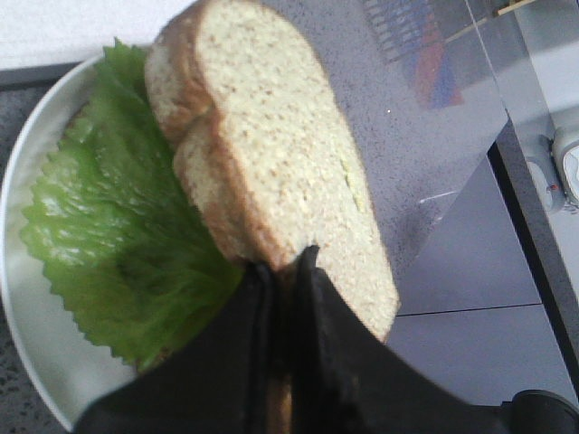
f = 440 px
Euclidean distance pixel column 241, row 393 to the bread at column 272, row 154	74 millimetres.
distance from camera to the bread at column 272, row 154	125 millimetres.
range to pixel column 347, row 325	87 millimetres.
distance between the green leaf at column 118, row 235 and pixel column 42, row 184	28 millimetres.
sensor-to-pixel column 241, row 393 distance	61 millimetres.
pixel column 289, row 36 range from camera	150 millimetres.
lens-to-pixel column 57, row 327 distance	148 millimetres.
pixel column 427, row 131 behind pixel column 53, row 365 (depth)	347 millimetres.
